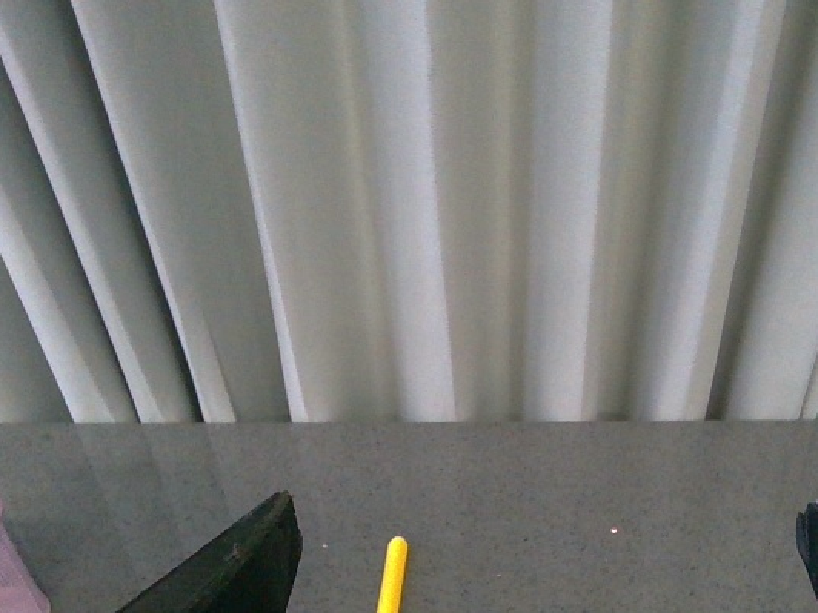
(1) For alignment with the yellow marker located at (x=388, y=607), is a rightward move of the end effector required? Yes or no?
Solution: no
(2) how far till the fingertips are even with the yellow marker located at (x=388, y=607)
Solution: Still 0.22 m.
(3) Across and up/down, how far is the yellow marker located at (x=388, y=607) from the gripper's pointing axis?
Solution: You'd move 0.08 m left and 0.30 m down.
